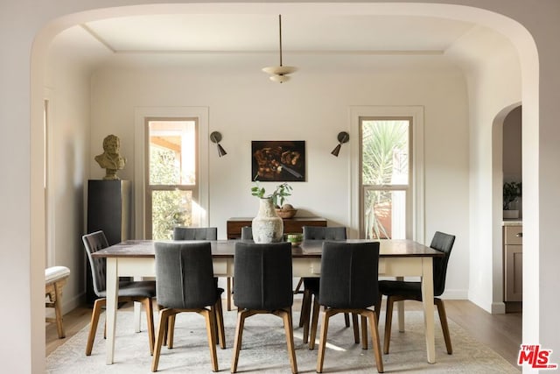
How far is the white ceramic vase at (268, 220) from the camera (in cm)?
428.5
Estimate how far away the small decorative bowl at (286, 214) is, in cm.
617.6
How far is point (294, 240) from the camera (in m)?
4.590
